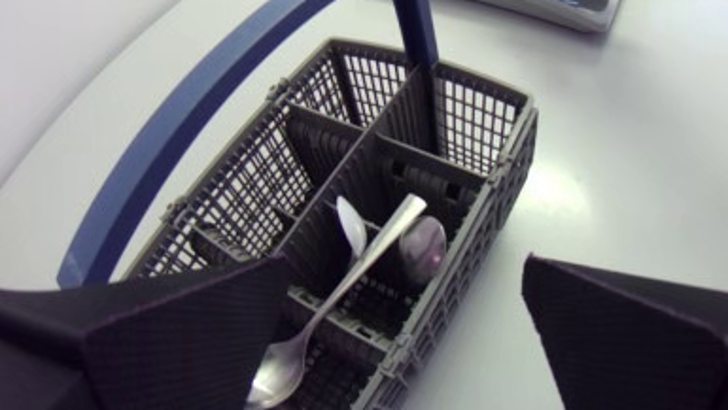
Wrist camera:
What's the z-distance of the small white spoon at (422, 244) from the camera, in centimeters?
21.2 cm

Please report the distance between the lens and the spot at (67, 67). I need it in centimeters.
52.1 cm

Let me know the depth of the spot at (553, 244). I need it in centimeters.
29.7 cm

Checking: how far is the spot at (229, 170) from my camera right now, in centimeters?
25.8 cm

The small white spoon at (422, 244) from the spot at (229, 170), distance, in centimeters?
12.8 cm

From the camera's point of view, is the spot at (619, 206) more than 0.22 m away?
Yes

